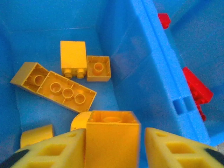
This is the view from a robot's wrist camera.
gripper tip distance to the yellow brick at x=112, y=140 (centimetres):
1.6
